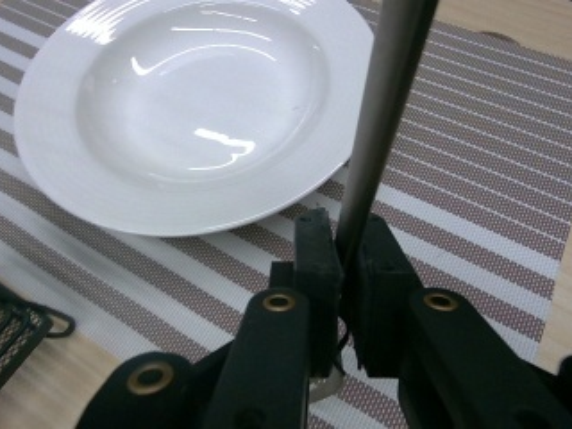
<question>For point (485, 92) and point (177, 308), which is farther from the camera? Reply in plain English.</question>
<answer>Checking point (485, 92) against point (177, 308), the farther from the camera turns out to be point (485, 92).</answer>
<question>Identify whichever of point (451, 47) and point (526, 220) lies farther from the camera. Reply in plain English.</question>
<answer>Checking point (451, 47) against point (526, 220), the farther from the camera turns out to be point (451, 47).</answer>
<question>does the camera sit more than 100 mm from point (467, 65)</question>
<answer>Yes.</answer>
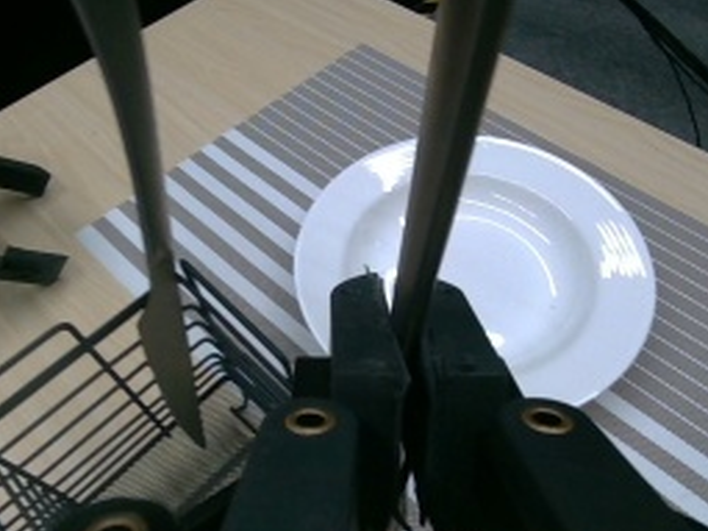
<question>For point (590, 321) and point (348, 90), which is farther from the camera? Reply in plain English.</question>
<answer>Checking point (590, 321) against point (348, 90), the farther from the camera turns out to be point (348, 90).</answer>
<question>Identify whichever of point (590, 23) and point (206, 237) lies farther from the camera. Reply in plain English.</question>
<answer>Checking point (590, 23) against point (206, 237), the farther from the camera turns out to be point (590, 23).</answer>
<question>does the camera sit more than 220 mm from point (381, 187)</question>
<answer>Yes.</answer>
